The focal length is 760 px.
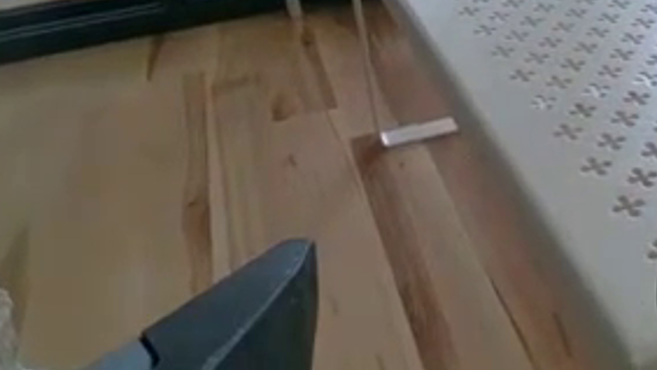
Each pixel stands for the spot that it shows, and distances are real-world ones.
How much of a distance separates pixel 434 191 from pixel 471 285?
0.250ft

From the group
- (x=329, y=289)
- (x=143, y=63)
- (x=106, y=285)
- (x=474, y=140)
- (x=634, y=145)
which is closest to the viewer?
(x=634, y=145)

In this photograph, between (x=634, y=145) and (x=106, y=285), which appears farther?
(x=106, y=285)

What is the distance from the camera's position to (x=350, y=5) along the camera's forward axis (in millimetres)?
650

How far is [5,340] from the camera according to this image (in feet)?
0.92

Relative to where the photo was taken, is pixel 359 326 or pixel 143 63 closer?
pixel 359 326

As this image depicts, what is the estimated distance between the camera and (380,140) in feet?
1.56

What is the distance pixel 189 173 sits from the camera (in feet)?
1.59

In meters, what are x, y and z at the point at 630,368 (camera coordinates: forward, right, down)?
(0.133, 0.055, 0.033)

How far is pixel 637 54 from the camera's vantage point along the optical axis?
0.700 feet

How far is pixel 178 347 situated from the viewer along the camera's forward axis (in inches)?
2.94

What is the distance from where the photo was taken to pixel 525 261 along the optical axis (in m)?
0.37

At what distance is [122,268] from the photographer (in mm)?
422

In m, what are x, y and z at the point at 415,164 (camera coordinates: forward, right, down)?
(0.452, 0.054, -0.013)

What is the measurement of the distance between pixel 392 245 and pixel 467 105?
19.6 cm

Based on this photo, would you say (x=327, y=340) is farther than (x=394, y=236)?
No

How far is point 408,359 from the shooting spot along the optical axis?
0.34 m

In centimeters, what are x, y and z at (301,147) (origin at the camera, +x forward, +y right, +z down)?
(48.7, -1.5, -2.4)

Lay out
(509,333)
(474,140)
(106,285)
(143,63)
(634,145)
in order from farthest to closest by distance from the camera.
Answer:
1. (143,63)
2. (106,285)
3. (509,333)
4. (474,140)
5. (634,145)

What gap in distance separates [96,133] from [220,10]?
0.587 feet

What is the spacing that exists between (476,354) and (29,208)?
294mm

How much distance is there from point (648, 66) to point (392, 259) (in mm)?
204

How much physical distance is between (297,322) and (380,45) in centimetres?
50.8
